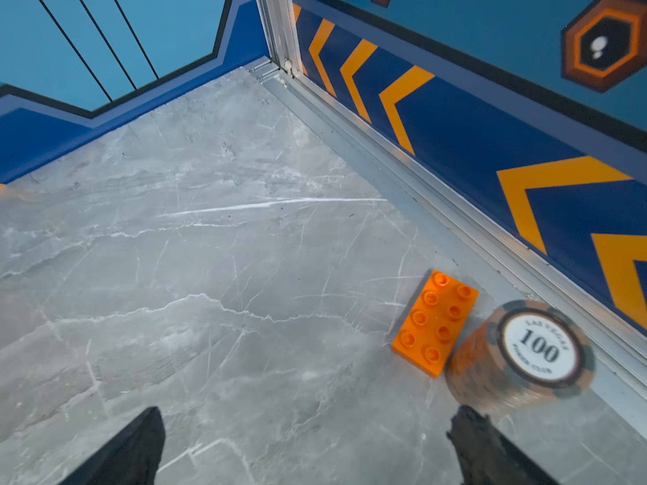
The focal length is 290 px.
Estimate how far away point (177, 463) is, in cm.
18.9
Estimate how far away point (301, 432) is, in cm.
18.7
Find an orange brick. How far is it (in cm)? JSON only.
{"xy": [434, 321], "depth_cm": 19.8}
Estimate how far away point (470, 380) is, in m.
0.156
